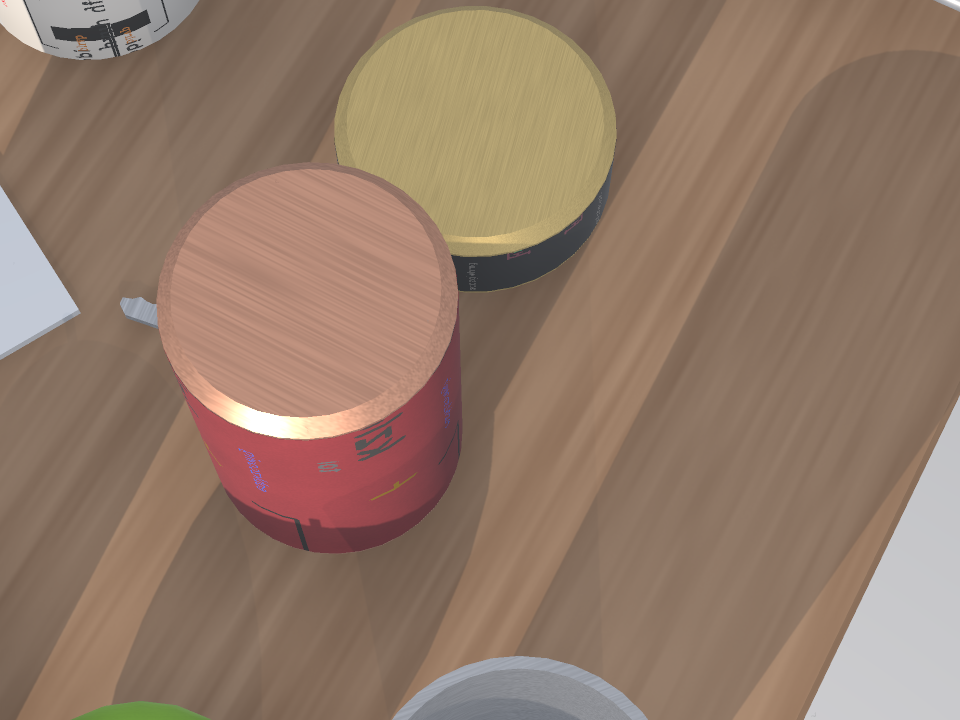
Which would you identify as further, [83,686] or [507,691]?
[83,686]

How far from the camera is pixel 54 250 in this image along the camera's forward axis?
573 millimetres

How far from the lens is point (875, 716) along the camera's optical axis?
1403 millimetres

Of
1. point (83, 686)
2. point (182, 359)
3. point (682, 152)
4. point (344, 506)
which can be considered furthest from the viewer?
point (682, 152)

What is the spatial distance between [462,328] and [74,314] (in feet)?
0.390

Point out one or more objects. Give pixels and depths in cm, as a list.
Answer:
- can [318,352]: 44.2 cm

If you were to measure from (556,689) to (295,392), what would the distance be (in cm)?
9.5

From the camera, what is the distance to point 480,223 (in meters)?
0.538

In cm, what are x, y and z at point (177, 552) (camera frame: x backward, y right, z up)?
(-53.8, -8.8, -5.6)

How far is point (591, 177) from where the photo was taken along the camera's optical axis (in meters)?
0.544

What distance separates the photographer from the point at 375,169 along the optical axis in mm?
544

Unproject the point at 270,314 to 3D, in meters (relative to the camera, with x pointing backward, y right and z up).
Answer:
(-0.446, -0.051, 0.011)

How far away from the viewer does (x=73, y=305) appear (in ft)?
1.848

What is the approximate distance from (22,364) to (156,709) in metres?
0.137

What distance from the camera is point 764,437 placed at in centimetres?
55.1

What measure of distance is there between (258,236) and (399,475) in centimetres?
7.7

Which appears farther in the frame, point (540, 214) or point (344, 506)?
point (540, 214)

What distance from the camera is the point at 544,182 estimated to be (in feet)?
1.781
